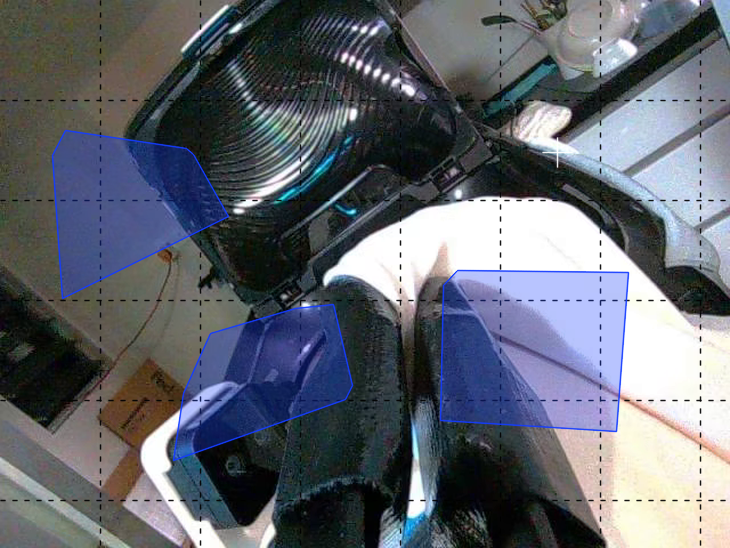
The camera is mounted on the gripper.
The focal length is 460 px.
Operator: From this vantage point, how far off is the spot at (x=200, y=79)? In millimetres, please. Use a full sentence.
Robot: The spot at (x=200, y=79) has a depth from the camera of 703 millimetres.
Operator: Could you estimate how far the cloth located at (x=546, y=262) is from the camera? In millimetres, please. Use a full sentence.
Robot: In this image, the depth of the cloth located at (x=546, y=262) is roughly 100 millimetres.
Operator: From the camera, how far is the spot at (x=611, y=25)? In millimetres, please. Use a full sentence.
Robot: The image puts the spot at (x=611, y=25) at a depth of 936 millimetres.
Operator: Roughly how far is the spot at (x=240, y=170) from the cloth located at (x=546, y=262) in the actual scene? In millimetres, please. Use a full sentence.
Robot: From the spot at (x=240, y=170) to the cloth located at (x=546, y=262) it is 683 millimetres.
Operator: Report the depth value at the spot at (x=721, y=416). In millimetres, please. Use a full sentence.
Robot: The spot at (x=721, y=416) appears at a camera distance of 87 millimetres.
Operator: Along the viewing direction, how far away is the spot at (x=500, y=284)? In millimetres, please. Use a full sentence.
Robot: The distance between the lens and the spot at (x=500, y=284) is 99 millimetres.
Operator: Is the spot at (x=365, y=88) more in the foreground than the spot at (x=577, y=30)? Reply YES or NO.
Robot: YES
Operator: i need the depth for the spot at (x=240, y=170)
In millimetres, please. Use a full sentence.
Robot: Along the camera's viewing axis, the spot at (x=240, y=170) is 723 millimetres out.
